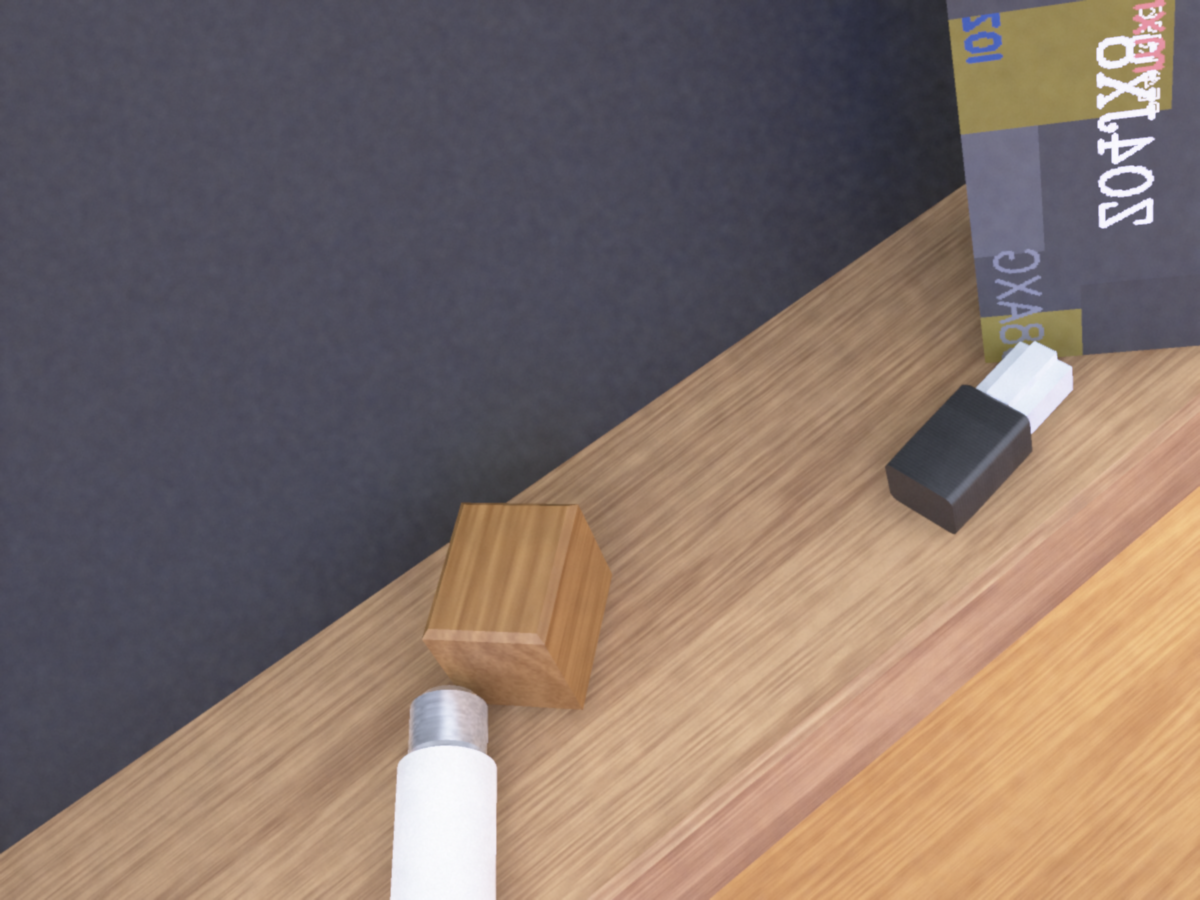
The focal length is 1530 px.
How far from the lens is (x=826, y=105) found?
0.965ft

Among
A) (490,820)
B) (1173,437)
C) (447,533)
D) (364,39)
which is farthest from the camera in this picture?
(447,533)

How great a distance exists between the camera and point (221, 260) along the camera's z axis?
0.241 meters

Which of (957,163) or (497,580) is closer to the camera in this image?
(497,580)

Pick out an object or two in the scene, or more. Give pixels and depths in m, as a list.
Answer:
- block (520,604): 0.264 m

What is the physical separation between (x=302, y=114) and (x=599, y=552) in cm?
9.9

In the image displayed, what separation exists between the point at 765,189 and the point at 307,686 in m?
0.132

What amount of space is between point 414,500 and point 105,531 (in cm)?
6.1

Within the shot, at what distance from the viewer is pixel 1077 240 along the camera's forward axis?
272mm

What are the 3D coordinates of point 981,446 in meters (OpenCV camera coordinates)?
(0.069, -0.001, 0.277)

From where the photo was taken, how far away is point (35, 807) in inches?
11.51

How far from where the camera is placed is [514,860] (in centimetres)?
26.6

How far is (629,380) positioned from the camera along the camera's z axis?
0.311 metres

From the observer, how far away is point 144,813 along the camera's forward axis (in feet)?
0.957

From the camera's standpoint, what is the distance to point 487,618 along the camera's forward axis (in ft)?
0.867

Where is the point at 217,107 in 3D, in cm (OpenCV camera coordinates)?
(-5.6, -5.0, 22.5)

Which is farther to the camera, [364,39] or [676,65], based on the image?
[676,65]

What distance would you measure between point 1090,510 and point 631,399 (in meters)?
0.093
